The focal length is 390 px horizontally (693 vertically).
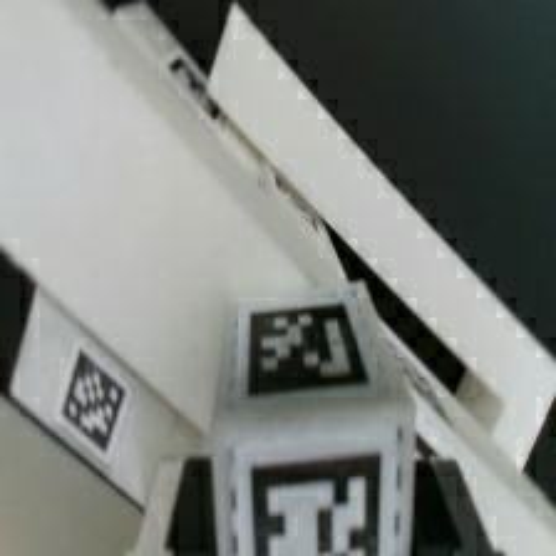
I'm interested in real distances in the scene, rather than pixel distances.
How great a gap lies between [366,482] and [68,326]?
0.368 ft

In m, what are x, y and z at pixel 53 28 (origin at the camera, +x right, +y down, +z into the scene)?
(-0.052, -0.031, 0.089)

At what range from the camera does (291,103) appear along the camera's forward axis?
0.15 m

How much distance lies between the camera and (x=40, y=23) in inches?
3.51

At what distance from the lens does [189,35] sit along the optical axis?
0.560ft

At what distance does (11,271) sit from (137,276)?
123mm

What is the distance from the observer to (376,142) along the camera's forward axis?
0.18m

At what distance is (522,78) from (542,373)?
7.7cm

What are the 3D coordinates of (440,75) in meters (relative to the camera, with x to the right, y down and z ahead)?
(0.073, -0.051, 0.181)

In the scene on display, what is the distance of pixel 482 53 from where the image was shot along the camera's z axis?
18.0 centimetres

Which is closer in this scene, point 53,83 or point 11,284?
point 53,83

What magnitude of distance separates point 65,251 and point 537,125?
0.20 m

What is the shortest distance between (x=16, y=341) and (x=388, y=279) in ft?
0.57

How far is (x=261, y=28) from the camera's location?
0.17m

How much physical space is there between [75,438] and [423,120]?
163 millimetres

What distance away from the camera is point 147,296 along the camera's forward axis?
0.10 meters

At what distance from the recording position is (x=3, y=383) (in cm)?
19.2

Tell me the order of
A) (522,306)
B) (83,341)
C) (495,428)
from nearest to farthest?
(83,341) → (495,428) → (522,306)

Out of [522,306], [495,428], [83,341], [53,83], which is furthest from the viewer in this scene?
[522,306]

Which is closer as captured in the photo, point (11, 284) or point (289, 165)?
point (289, 165)

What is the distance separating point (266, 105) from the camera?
0.491 feet

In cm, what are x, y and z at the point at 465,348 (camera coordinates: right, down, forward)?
(7.8, 1.8, 16.8)

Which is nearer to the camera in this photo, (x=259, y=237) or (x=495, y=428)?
(x=259, y=237)
